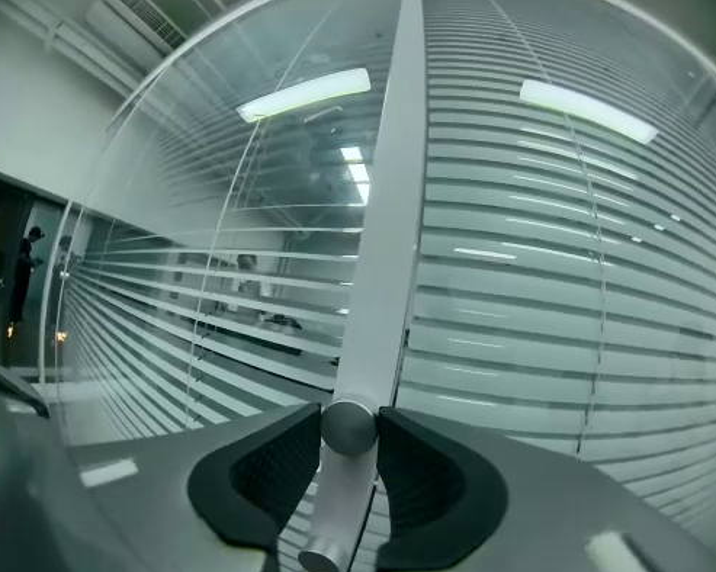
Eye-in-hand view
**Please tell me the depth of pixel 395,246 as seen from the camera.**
Approx. 13.1 centimetres.

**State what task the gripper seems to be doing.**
Gripping or operating a door handle

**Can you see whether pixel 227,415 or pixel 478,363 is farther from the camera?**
Pixel 227,415.

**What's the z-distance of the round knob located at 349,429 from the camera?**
Approx. 10.5 centimetres.

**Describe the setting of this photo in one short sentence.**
It is an indoor space, likely an office, with glass panels, blinds and bright ceiling lights.

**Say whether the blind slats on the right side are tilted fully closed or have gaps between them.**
The slats on the right have visible gaps between them.

